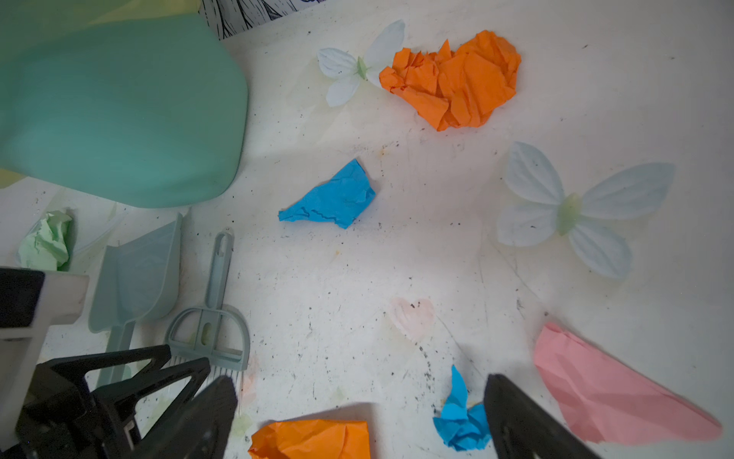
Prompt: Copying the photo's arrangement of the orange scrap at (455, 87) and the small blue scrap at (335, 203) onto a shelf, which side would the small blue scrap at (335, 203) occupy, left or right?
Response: left

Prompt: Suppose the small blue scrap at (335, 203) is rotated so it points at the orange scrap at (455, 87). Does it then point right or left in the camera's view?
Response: right

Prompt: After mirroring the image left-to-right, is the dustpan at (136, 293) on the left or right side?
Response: right

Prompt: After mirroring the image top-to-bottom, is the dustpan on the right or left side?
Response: left

